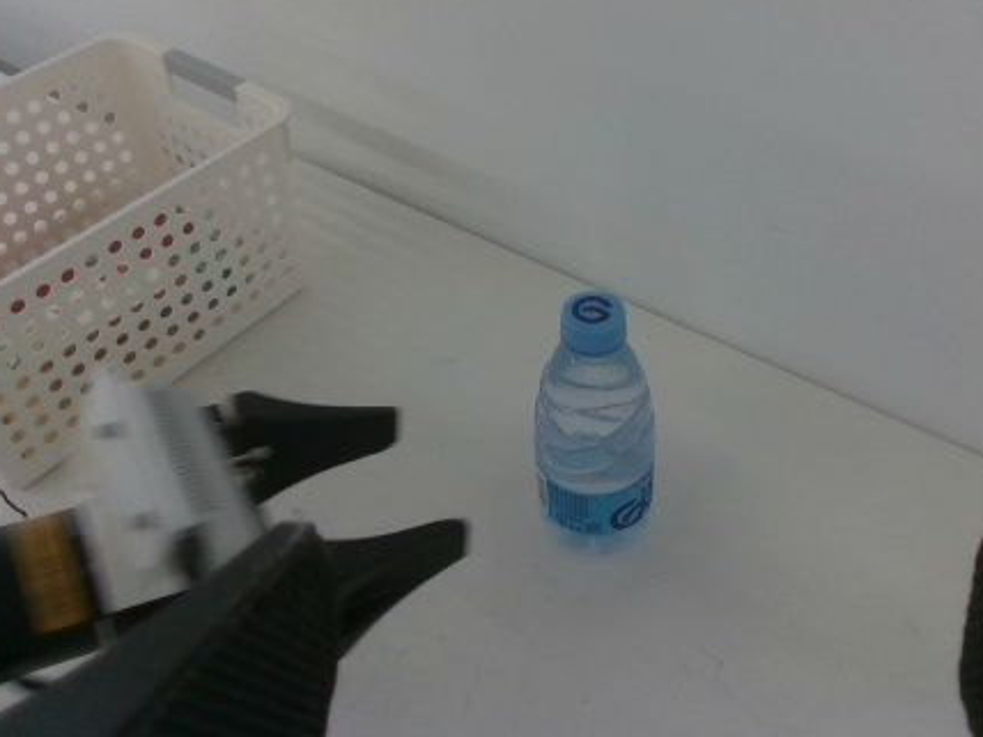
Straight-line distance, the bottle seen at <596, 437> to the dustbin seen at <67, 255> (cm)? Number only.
29.7

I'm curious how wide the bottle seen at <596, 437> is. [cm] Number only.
5.9

